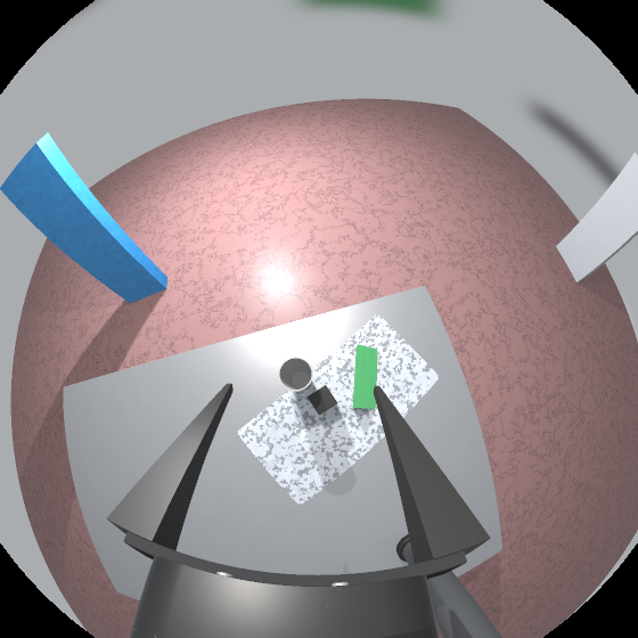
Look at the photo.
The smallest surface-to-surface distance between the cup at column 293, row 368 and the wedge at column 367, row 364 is 9.5cm.
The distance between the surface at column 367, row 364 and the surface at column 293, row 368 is 16.8cm.
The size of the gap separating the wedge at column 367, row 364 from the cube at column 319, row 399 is 3.6cm.
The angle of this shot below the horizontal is 68 deg.
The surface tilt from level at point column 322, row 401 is 0 deg.
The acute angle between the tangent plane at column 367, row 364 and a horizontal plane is 32 deg.
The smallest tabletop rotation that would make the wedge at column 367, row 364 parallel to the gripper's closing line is 85 deg.
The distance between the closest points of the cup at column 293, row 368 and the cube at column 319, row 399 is 1.5cm.
